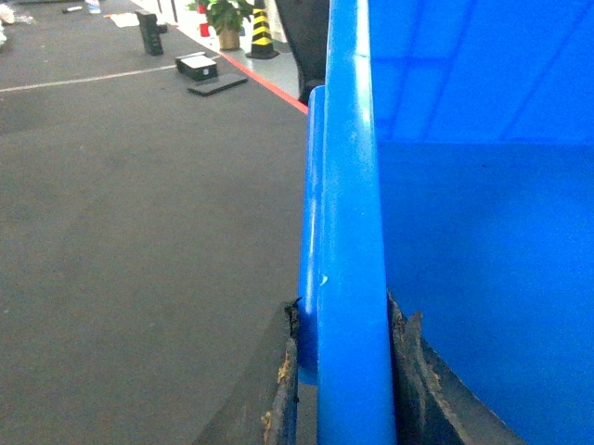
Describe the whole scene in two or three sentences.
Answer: A smooth, bright blue object fills the right side of the view, with a rounded vertical edge running from top to bottom and dark gripper parts at the bottom. To the left is a wide grey floor. In the background are a dark device on the floor, a red line, a potted plant and a black-and-yellow striped cone-like object.
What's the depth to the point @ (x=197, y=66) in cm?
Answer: 106.2 cm
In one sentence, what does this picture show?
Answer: It shows a close-up of a large, bright blue object with a rounded edge above dark gripper parts, with a grey floor stretching away behind it to a plant and a striped cone-like object.
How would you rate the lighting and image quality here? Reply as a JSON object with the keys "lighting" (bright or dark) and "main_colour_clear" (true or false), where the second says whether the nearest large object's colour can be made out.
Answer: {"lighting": "bright", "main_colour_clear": true}
